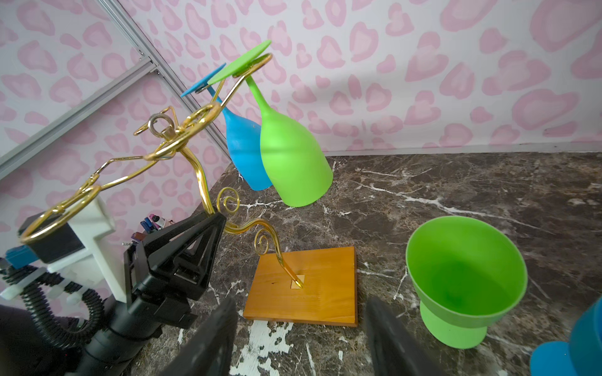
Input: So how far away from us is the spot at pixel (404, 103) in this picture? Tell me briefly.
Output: Somewhere near 45.1 centimetres.
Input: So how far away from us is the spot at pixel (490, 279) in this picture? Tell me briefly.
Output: Somewhere near 20.6 centimetres.
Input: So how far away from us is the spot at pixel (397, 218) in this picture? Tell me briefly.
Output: Somewhere near 40.6 centimetres.
